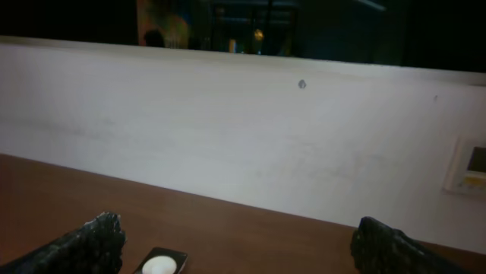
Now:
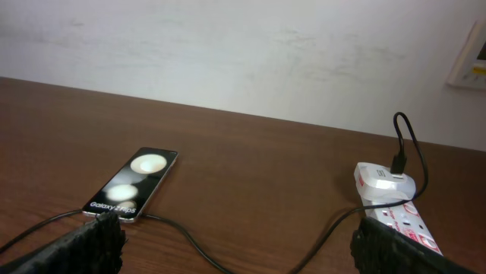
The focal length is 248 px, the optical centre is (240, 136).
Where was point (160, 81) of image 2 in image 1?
[176, 172]
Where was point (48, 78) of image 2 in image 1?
[77, 163]
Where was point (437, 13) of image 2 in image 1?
[423, 129]
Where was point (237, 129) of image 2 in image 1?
[244, 225]
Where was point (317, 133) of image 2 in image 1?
[323, 231]
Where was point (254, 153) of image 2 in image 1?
[260, 256]
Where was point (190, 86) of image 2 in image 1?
[203, 178]
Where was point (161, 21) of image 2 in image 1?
[181, 123]
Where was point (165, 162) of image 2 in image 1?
[175, 267]
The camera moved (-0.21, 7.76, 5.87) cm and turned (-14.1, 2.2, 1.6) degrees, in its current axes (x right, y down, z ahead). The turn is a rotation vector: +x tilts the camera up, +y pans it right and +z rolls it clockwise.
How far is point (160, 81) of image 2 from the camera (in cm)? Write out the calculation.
Match in image 1: (176, 172)
Lens distortion: small
Corrected for the turn = (176, 172) rotated by (14.1, -2.2, -1.6) degrees = (166, 113)
Parallax in y = 113 - 81 = 32 px
Pixels from centre = 113 - 136 = -23 px
Depth = (focal length * move down - pixels from centre * move ahead) / parallax = (248 * 7.76 - (-23) * 5.87) / 32 = (1924.48 - (-135.01)) / 32 = 2059.49 / 32 = 64.4 cm
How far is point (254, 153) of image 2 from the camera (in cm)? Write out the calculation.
Match in image 1: (260, 256)
Lens distortion: small
Corrected for the turn = (260, 256) rotated by (14.1, -2.2, -1.6) degrees = (251, 187)
Parallax in y = 187 - 153 = 34 px
Pixels from centre = 187 - 136 = 51 px
Depth = (focal length * move down - pixels from centre * move ahead) / parallax = (248 * 7.76 - 51 * 5.87) / 34 = (1924.48 - 299.37) / 34 = 1625.11 / 34 = 47.8 cm
